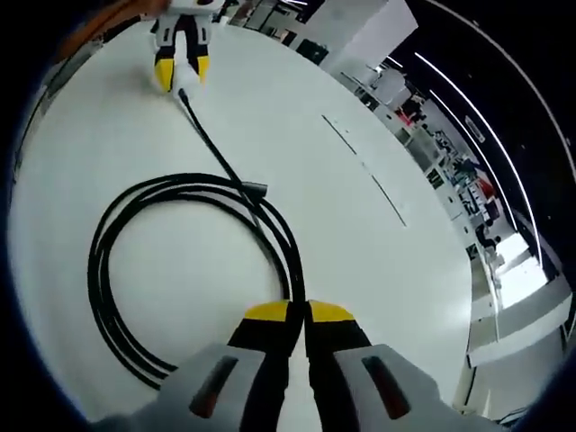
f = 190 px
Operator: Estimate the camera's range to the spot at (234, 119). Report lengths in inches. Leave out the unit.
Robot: 8.6
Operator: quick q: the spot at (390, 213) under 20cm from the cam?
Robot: no
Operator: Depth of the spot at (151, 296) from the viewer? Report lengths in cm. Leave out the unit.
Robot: 8.9
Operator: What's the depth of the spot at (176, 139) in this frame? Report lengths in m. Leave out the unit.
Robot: 0.156
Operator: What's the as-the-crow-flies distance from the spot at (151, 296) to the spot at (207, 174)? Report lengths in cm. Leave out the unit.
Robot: 11.6
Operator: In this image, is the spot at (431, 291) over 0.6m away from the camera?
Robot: no
